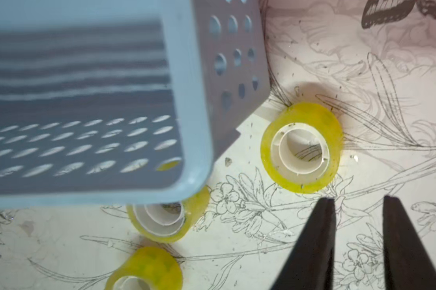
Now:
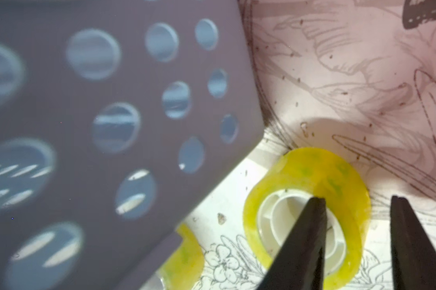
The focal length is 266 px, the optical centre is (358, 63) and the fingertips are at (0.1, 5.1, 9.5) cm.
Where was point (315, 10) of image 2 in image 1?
[309, 15]
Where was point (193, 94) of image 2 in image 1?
[243, 56]
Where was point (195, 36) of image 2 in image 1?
[243, 25]
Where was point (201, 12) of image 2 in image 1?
[245, 11]
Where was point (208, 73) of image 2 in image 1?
[248, 48]
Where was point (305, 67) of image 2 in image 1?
[300, 50]
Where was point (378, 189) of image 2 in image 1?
[344, 129]
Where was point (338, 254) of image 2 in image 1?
[319, 164]
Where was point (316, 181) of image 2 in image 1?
[312, 118]
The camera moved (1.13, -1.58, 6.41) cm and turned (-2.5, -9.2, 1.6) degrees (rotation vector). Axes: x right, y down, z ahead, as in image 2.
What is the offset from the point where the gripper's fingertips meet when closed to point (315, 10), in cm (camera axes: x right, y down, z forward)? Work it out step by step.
In image 1: (309, 15)
Lens distortion: small
With the camera's turn undone = (309, 15) rotated by (2.5, 9.2, -1.6) degrees = (351, 5)
Disparity in x = 351 - 315 = 36 px
Pixels from centre = 351 - 358 = -7 px
Depth = (focal length * move right - pixels from centre * move ahead) / disparity = (266 * 1.13 - (-7) * 6.41) / 36 = (300.58 - (-44.87)) / 36 = 345.45 / 36 = 9.6 cm
Right of the camera = (x - centre x) * depth / focal length = (315 - 358) * 9.6 / 266 = -1.6 cm
Down from the camera = (y - centre y) * depth / focal length = (10 - 63) * 9.6 / 266 = -1.9 cm
Offset = (right, down, depth) - fingertips = (-1.6, -1.9, 9.6) - (0.1, 5.1, 9.5) = (-1.7, -7.0, 0.1) cm
Between the fingers? no
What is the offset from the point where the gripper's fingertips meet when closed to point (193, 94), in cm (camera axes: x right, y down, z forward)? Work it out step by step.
In image 1: (243, 56)
Lens distortion: small
With the camera's turn undone = (243, 56) rotated by (2.5, 9.2, -1.6) degrees = (290, 48)
Disparity in x = 290 - 193 = 97 px
Pixels from centre = 290 - 358 = -68 px
Depth = (focal length * move right - pixels from centre * move ahead) / disparity = (266 * 1.13 - (-68) * 6.41) / 97 = (300.58 - (-435.88)) / 97 = 736.46 / 97 = 7.6 cm
Right of the camera = (x - centre x) * depth / focal length = (193 - 358) * 7.6 / 266 = -4.7 cm
Down from the camera = (y - centre y) * depth / focal length = (94 - 63) * 7.6 / 266 = 0.9 cm
Offset = (right, down, depth) - fingertips = (-4.7, 0.9, 7.6) - (0.1, 5.1, 9.5) = (-4.8, -4.2, -1.9) cm
Between the fingers? no
